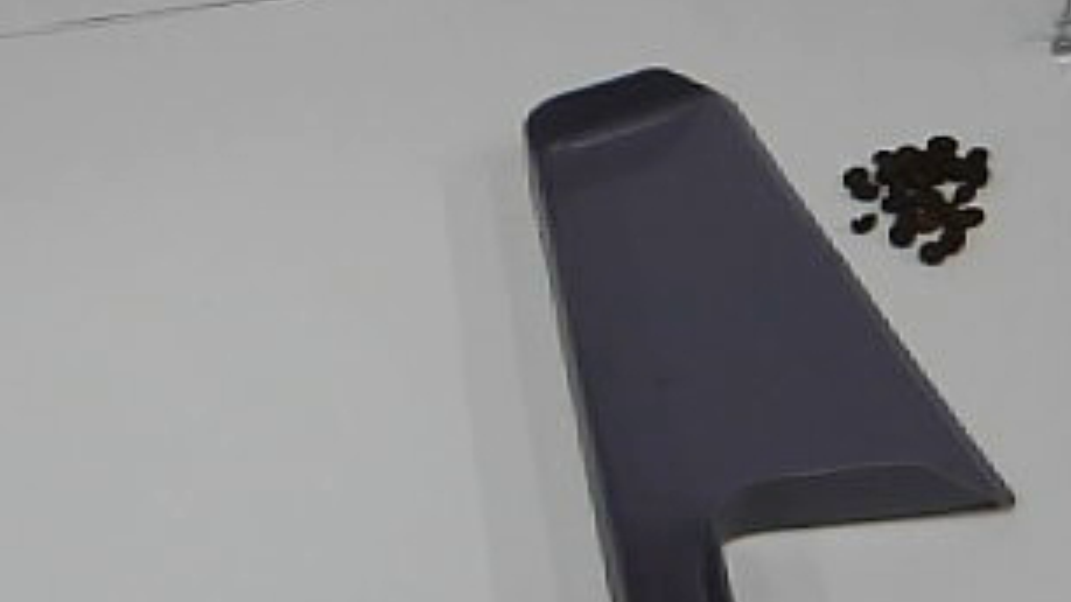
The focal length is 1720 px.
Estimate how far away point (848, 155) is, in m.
0.59
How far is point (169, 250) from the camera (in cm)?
57.9
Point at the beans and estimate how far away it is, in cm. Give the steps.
Location: (922, 190)
Opposite edges: (855, 201), (974, 201)
Apparent size = 974 - 855 = 119 px
True size ≈ 3.8 cm
Depth = focal length · true size / apparent size = 1720 · 3.8 / 119 = 54.9 cm
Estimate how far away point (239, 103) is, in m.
0.63
